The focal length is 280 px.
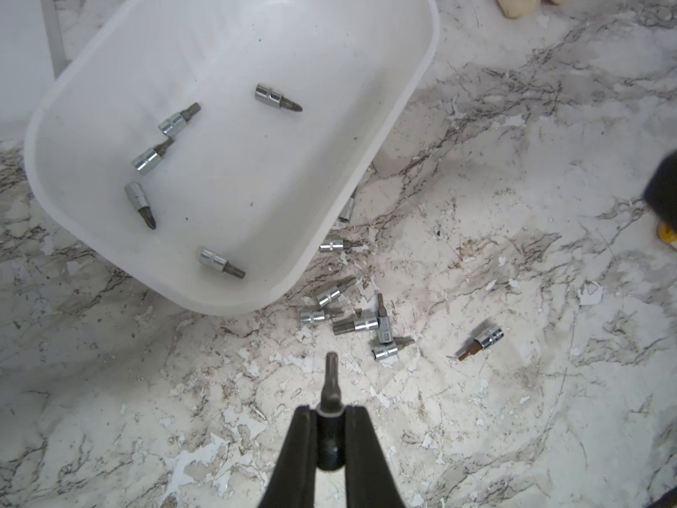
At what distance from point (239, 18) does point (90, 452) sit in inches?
12.81

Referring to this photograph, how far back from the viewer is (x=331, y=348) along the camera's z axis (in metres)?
0.212

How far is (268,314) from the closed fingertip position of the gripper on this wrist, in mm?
125

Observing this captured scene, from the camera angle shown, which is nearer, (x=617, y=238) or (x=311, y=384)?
(x=311, y=384)

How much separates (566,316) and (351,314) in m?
0.180

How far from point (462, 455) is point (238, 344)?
0.601ft

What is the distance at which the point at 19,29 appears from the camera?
0.199 metres

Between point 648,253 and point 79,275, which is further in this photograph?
point 648,253

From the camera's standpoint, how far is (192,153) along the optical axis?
21.5 centimetres

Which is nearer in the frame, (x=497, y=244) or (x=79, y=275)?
(x=79, y=275)

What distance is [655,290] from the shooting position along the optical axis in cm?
25.8

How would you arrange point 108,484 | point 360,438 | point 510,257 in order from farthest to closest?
point 510,257, point 108,484, point 360,438

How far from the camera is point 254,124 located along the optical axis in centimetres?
22.5

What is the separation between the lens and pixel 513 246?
0.245m

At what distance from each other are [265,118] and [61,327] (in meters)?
0.204

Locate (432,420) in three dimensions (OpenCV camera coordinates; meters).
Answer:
(0.070, 0.117, 0.215)

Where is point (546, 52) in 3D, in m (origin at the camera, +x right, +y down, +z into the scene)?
(0.195, -0.178, 0.279)

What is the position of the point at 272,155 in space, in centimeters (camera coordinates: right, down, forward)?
(-5.3, -7.3, 22.4)

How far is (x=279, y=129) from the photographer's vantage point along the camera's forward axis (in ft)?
0.748

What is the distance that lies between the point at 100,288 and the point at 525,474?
0.339 metres

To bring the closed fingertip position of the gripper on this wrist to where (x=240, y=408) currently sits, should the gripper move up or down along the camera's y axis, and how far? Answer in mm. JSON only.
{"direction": "down", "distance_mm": 50}

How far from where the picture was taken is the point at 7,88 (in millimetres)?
192

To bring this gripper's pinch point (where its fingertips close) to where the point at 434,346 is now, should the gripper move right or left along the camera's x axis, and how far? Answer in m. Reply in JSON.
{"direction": "right", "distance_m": 0.078}

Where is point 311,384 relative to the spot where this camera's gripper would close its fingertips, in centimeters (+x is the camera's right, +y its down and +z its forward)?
(-1.6, 3.7, 11.2)

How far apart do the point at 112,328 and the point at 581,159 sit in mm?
405

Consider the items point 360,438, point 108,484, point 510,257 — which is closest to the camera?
point 360,438

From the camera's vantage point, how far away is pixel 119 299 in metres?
0.195
